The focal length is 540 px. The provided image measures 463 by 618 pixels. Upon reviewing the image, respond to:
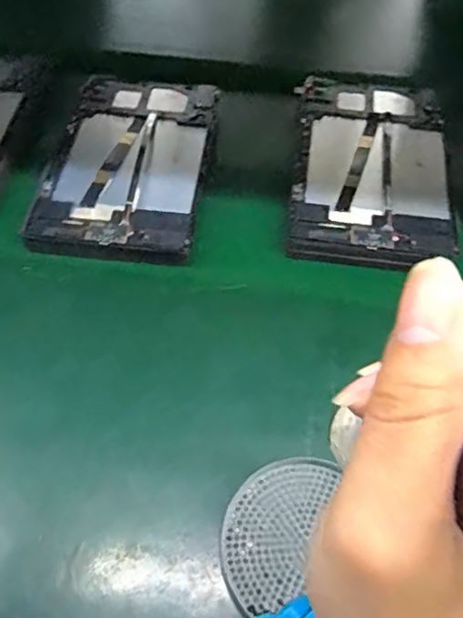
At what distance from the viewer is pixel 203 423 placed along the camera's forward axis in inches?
17.02

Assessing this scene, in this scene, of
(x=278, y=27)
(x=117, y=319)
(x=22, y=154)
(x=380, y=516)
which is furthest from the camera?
(x=278, y=27)

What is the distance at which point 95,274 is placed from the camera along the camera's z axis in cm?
48.2

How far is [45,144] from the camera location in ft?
1.771

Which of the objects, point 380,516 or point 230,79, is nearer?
point 380,516

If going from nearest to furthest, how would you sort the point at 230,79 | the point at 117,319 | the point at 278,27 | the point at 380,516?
the point at 380,516 < the point at 117,319 < the point at 230,79 < the point at 278,27

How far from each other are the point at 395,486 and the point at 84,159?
1.612 ft

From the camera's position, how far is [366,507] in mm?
107

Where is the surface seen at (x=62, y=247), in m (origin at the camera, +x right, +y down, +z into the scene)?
(-0.152, -0.053, 0.479)

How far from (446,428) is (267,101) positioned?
0.573m

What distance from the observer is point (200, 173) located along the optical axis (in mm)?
528

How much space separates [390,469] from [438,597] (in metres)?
0.028

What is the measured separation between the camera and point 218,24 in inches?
34.59

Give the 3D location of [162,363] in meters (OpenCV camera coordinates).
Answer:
(-0.059, 0.048, 0.455)

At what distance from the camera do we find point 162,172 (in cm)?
52.6

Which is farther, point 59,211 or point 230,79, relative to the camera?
point 230,79

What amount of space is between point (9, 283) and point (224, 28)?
0.615 m

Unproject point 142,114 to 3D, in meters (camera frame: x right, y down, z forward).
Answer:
(-0.093, -0.198, 0.567)

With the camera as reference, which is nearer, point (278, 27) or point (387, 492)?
point (387, 492)

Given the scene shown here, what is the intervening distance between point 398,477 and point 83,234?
1.362ft

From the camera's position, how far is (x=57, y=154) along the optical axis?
0.534 meters

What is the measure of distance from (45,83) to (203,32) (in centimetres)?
38.3

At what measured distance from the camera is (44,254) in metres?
0.479
